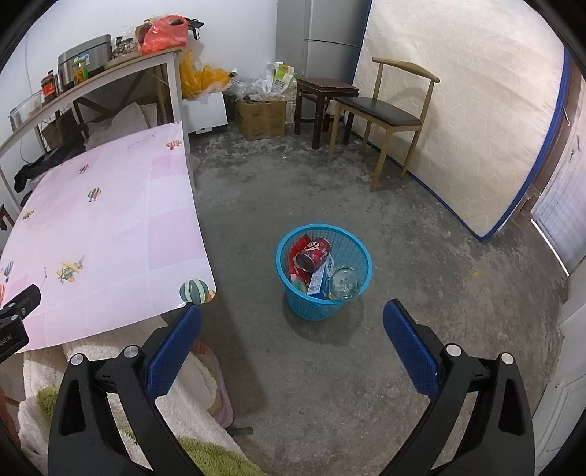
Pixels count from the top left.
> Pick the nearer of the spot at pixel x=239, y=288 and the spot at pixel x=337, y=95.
Looks like the spot at pixel x=239, y=288.
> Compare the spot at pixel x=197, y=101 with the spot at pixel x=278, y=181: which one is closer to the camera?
The spot at pixel x=278, y=181, it seems.
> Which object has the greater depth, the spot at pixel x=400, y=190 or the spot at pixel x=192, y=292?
The farther one is the spot at pixel x=400, y=190.
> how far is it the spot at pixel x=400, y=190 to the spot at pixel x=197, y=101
Around 1.540 meters.
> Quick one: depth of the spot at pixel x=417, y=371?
0.067 meters.
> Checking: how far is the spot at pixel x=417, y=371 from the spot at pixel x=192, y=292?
I get 0.207 meters.
